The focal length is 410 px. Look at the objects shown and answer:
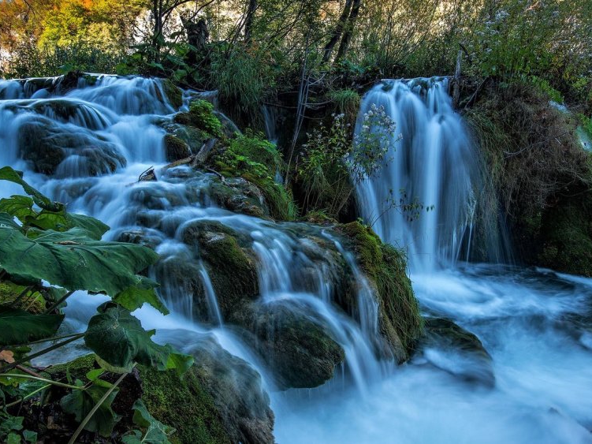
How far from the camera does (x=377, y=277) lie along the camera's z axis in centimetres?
376

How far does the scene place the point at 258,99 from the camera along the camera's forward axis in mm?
7706

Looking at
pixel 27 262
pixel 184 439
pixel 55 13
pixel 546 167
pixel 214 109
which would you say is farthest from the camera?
pixel 55 13

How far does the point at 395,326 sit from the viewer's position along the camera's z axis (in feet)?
12.1

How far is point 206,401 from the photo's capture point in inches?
78.7

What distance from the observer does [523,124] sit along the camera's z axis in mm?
6285

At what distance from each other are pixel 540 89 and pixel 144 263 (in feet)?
23.6

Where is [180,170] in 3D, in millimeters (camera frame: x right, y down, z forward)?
(-1451, -644, 5249)

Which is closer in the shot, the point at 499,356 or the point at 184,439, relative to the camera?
the point at 184,439

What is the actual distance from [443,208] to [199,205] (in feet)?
12.6

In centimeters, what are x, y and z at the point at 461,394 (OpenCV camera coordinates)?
(130, 136, 321)

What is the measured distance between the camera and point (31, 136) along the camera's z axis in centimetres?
547

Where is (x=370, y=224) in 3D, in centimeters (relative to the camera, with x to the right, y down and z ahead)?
(108, 3, 599)

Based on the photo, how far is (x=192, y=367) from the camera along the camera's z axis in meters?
2.20

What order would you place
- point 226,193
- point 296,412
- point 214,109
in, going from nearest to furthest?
point 296,412
point 226,193
point 214,109

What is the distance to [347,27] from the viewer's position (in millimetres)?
9436

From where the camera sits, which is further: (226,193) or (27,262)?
(226,193)

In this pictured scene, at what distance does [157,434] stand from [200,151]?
15.8 ft

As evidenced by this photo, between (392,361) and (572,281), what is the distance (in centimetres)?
381

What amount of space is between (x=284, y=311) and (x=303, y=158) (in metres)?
3.34

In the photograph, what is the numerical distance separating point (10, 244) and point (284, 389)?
88.7 inches

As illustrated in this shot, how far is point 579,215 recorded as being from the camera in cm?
609
